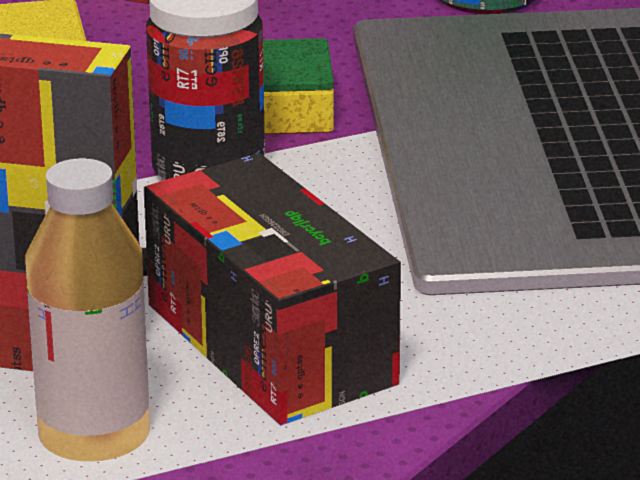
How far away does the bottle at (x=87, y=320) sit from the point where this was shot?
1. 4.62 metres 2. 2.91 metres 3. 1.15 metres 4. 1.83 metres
3
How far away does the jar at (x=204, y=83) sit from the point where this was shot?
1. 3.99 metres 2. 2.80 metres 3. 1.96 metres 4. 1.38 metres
4
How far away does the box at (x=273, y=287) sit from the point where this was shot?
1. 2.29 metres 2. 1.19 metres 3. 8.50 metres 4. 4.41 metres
2
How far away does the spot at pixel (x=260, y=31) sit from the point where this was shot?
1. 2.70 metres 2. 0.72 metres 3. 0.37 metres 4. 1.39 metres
4
